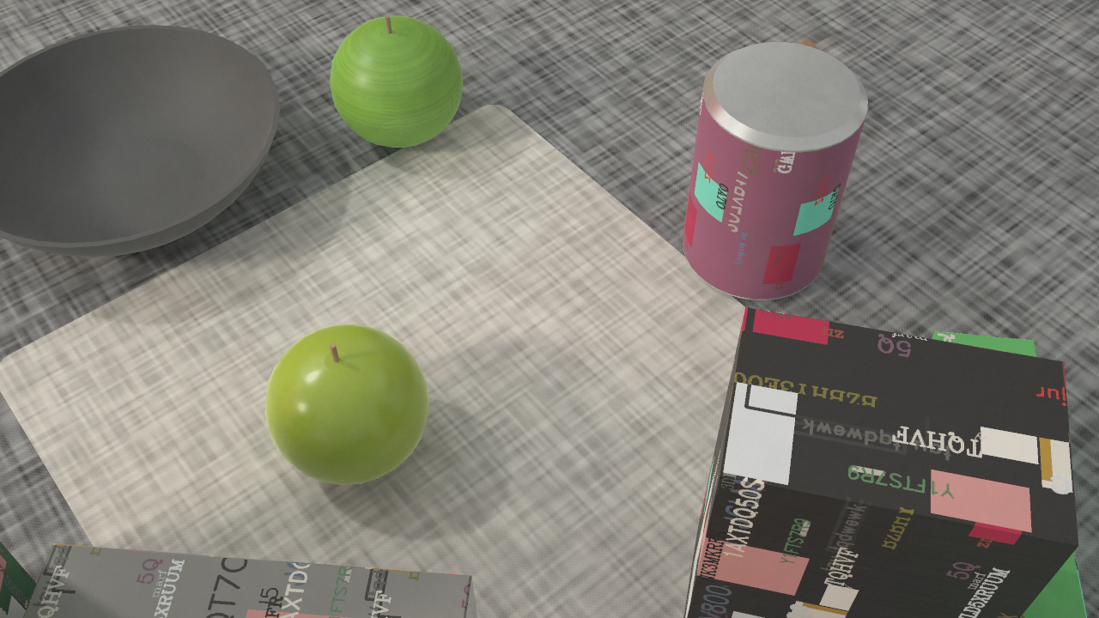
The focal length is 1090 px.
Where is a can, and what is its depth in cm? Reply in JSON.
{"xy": [770, 167], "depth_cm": 47.8}
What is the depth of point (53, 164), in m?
0.61
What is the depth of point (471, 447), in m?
0.50
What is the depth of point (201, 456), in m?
0.50
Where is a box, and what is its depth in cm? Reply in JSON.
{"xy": [882, 478], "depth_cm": 31.4}
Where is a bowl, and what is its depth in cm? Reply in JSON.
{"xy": [129, 138], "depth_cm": 62.6}
